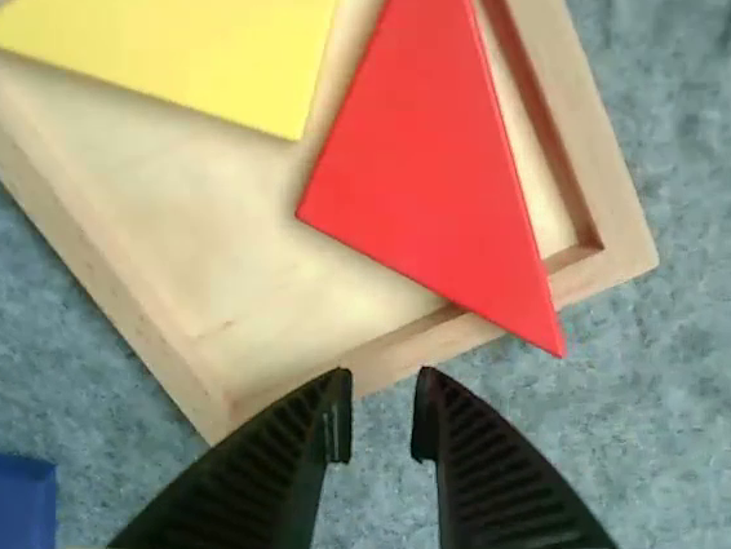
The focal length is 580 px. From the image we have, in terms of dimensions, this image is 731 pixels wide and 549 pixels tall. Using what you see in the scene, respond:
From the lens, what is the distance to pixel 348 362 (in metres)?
0.145

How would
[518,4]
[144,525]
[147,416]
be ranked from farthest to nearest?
[147,416] → [518,4] → [144,525]

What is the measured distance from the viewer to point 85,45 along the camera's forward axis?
0.385ft

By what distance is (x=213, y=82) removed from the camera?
0.118 m

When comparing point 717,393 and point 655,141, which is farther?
point 717,393

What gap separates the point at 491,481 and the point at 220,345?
8.2cm

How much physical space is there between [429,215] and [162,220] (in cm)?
6.2

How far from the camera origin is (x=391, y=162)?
12.3 cm

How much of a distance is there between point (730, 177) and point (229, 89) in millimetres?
111

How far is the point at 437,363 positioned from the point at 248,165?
64mm

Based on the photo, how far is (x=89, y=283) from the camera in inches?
5.43

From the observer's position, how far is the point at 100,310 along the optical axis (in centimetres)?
15.0

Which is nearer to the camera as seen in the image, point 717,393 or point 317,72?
point 317,72

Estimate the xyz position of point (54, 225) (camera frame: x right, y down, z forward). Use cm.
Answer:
(-6.8, -1.1, 13.2)

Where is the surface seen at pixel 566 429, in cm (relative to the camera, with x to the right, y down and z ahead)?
(5.5, 4.2, 15.7)

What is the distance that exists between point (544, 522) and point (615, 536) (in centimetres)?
10.9

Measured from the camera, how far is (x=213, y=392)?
152 millimetres

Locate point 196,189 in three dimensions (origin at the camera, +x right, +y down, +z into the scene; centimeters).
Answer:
(-3.8, -1.9, 13.4)

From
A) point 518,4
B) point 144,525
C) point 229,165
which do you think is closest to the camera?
point 144,525

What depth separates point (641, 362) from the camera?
0.148m

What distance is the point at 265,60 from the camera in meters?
0.116

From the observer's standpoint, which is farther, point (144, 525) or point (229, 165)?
point (229, 165)

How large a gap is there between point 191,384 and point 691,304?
0.414ft
